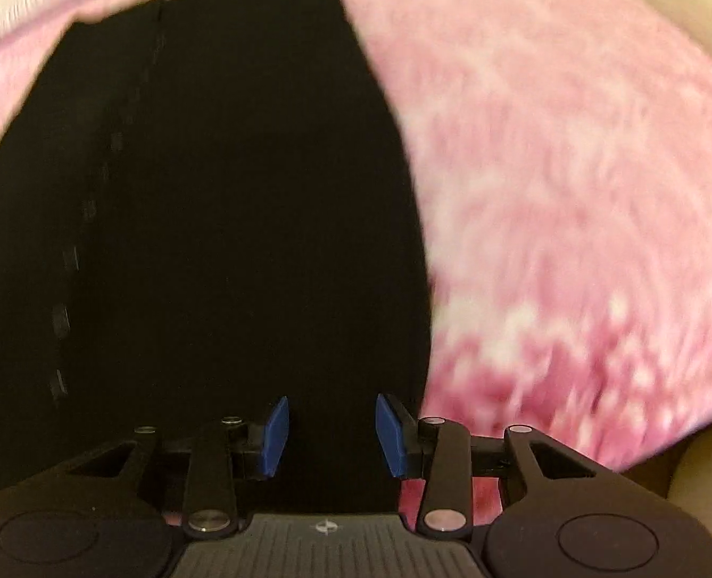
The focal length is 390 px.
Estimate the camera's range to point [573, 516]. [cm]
About 5.2 cm from the camera.
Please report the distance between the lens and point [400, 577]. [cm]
It's about 4.3 cm away.
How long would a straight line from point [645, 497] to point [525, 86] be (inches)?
~11.1 in
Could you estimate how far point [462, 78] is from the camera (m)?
Approximately 0.248 m.
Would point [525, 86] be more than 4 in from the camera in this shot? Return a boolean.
True
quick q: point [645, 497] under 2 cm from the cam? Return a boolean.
False
